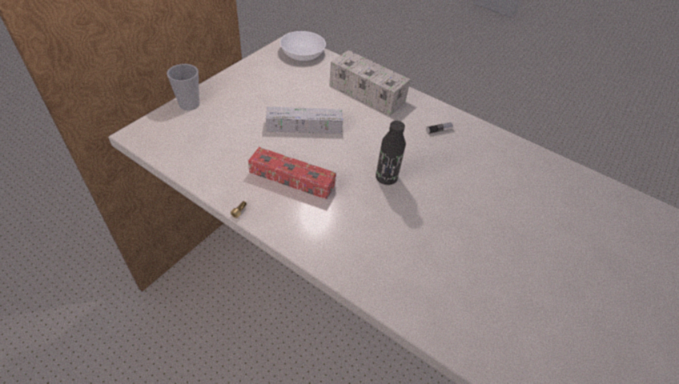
How far does the camera sit from the bottle seen at [391, 154]?
A: 35.9 inches B: 16.8 inches C: 24.6 inches
A
How far is the box seen at [369, 82] from where the picture was taken?
A: 43.8 inches B: 23.1 inches
A
the spot at pixel [462, 258] vs the bowl seen at [303, 45], which is further away
A: the bowl seen at [303, 45] B: the spot at pixel [462, 258]
A
Is the spot at pixel [255, 172] farther from the camera than the spot at pixel [169, 379], or is it the other way around?
A: the spot at pixel [255, 172] B: the spot at pixel [169, 379]
B
Is the spot at pixel [405, 101] farther from the camera than the spot at pixel [231, 211], or is it the other way around?
A: the spot at pixel [231, 211] B: the spot at pixel [405, 101]
B
So how far away from us is the spot at pixel [245, 106] in this picture?
A: 44.2 inches B: 21.9 inches
A
